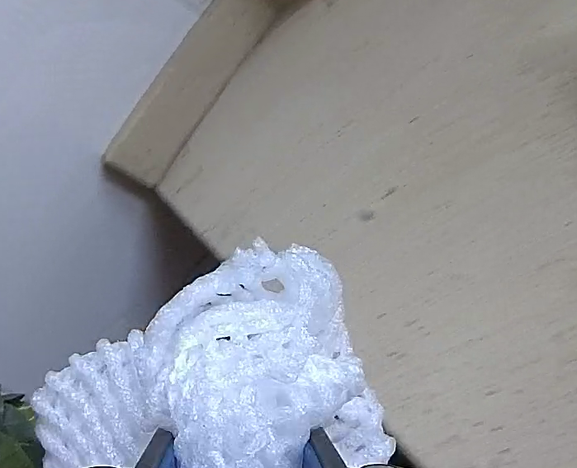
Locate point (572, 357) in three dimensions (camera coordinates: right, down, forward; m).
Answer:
(0.083, 0.034, 0.164)

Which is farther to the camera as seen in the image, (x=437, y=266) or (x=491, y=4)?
(x=491, y=4)

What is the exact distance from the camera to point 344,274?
247 mm

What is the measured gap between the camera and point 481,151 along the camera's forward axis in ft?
0.736

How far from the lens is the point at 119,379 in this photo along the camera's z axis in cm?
14.2

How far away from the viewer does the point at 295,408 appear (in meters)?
0.123

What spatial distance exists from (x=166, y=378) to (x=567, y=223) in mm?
133

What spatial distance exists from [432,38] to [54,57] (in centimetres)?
21.6

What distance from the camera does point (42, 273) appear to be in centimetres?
38.7

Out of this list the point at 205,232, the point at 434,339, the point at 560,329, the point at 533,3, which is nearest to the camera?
the point at 560,329

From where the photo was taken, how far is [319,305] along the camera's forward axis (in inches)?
5.90

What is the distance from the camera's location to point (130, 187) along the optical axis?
1.293 feet

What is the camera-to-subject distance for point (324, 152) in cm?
29.2

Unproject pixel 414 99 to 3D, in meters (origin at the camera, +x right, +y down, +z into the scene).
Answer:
(0.055, -0.059, 0.264)

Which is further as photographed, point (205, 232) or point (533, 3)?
point (205, 232)

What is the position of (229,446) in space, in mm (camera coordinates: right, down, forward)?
(-12, 42, 117)

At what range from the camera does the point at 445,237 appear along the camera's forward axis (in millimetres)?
219

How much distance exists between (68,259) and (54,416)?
0.269 m

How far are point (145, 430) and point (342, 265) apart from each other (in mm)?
133

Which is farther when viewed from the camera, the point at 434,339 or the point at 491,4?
the point at 491,4

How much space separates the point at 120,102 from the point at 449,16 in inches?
8.11

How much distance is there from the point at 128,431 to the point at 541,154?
16.1cm

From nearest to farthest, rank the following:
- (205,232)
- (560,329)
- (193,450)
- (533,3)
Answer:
1. (193,450)
2. (560,329)
3. (533,3)
4. (205,232)
